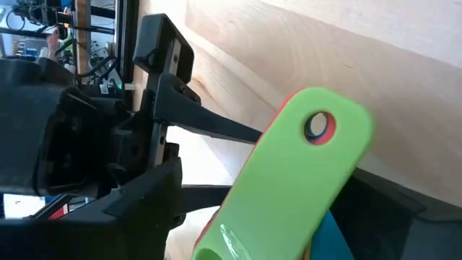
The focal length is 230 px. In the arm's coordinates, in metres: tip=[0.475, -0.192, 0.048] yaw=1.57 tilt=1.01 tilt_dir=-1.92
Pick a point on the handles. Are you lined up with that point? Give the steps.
Handles: pixel (296, 173)
Going straight down, the gripper lands at: (319, 158)
Offset right in the image ≈ 0.038 m (measured parallel to the ground, though from here the point appears left of the landing spot)
Offset up in the image ≈ 0.007 m (measured parallel to the ground, though from here the point appears below the landing spot)
Image right, in the arm's axes = (cos(yaw), sin(yaw)) = (cos(1.57), sin(1.57)) = (0.001, 1.000)
Image up, in the arm's axes = (-sin(yaw), cos(yaw)) = (-1.000, 0.001)
Move = offset right * image right + offset up * image up = 0.038 * (0.001, 1.000) + 0.007 * (-1.000, 0.001) = (-0.007, 0.038) m
New position = tip + move = (0.475, -0.192) + (-0.007, 0.038) = (0.468, -0.154) m
Length of the move = sqrt((-0.007)^2 + 0.038^2) = 0.039 m
Lined up (within 0.02 m)? 0.039 >= 0.02, so no
